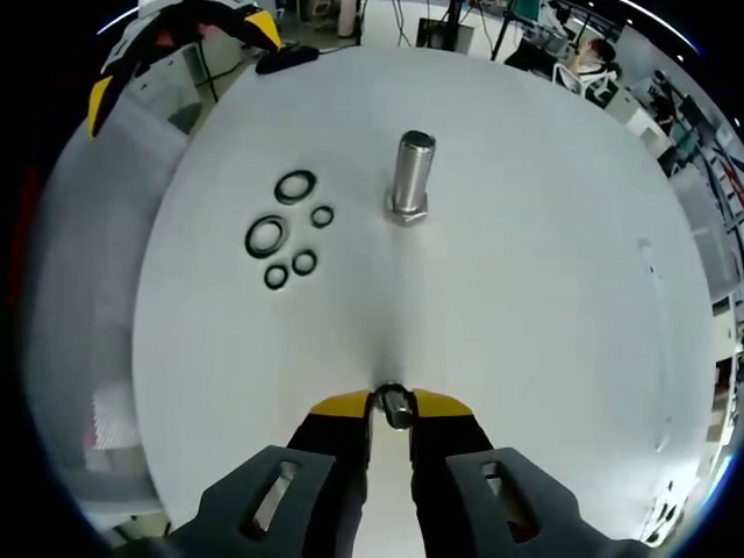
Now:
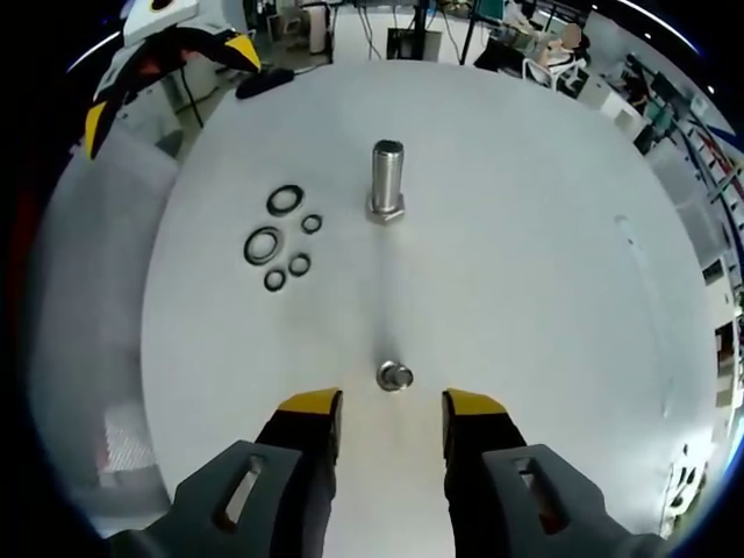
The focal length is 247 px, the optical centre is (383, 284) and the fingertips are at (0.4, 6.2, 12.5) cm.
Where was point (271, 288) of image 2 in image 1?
[271, 285]
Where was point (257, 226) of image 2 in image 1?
[262, 213]
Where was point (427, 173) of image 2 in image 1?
[453, 172]
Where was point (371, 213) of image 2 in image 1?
[389, 211]
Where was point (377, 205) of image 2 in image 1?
[397, 203]
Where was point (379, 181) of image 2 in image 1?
[403, 177]
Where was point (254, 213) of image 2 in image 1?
[259, 198]
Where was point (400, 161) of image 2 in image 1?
[430, 157]
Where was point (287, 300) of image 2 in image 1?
[288, 299]
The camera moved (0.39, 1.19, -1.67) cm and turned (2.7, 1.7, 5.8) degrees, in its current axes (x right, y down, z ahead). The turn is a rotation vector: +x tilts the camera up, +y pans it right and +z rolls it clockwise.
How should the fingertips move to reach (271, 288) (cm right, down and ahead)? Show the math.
Match in image 1: (271, 285)
Lens distortion: small
Without the rotation = (271, 285) rotated by (-2.7, -1.7, -5.8) degrees = (263, 309)
Parallax in y = 309 − 288 = 21 px
Pixels from centre = 309 − 284 = 25 px
Depth = (focal length × move down − pixels from centre × move ahead) ÷ parallax = (247 × 1.19 − 25 × (-1.67)) ÷ 21 = (293.93 − (-41.75)) ÷ 21 = 335.68 ÷ 21 = 16.0 cm
Right of the camera ≈ -7.8 cm
Down from the camera ≈ 0.3 cm
From the fingertips = (right, down, depth) − fingertips = (-7.8, 0.3, 16.0) − (0.4, 6.2, 12.5) = (-8.2, -5.9, 3.5) cm
Would the fingertips close on that exact spot? no
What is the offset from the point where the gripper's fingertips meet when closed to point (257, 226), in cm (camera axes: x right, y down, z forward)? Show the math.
Match in image 1: (262, 213)
Lens distortion: large, but it has little effect on this depth
Without the rotation = (262, 213) rotated by (-2.7, -1.7, -5.8) degrees = (248, 237)
Parallax in y = 237 − 226 = 11 px
Pixels from centre = 237 − 284 = -47 px
Depth = (focal length × move down − pixels from centre × move ahead) ÷ parallax = (247 × 1.19 − (-47) × (-1.67)) ÷ 11 = (293.93 − 78.49) ÷ 11 = 215.44 ÷ 11 = 19.6 cm
Right of the camera ≈ -11.2 cm
Down from the camera ≈ -5.2 cm
From the fingertips = (right, down, depth) − fingertips = (-11.2, -5.2, 19.6) − (0.4, 6.2, 12.5) = (-11.6, -11.4, 7.1) cm
Would the fingertips close on that exact spot? no
